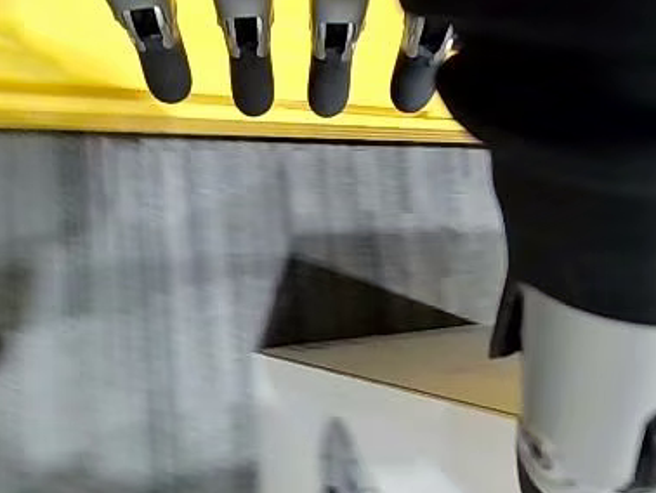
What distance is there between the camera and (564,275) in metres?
0.073

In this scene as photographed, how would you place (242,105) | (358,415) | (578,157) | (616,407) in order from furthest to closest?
(358,415)
(242,105)
(616,407)
(578,157)

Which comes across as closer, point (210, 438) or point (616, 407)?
point (616, 407)

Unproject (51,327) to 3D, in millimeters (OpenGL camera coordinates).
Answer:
(-282, -81, -532)

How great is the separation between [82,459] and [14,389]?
0.319 ft

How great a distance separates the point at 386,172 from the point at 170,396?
401 millimetres

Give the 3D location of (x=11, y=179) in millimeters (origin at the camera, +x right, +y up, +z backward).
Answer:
(-322, 69, -527)

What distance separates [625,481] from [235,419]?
22.09 inches

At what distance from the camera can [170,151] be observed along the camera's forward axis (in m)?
0.600

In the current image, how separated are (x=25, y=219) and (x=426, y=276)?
504mm

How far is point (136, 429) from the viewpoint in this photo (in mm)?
559

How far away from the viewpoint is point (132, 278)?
571 mm

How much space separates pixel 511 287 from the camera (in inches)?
3.54

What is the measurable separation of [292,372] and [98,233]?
10.12 inches

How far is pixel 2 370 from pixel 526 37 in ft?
1.906

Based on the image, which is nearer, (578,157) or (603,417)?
(578,157)

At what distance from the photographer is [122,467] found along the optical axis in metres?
0.549

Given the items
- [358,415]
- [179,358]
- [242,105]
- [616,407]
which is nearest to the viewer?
[616,407]

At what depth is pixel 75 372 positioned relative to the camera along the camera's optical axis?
1.763ft

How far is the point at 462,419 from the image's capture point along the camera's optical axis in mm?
337

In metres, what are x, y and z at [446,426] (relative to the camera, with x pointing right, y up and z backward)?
(0.078, -0.117, -0.348)

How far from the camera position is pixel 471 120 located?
0.069 metres
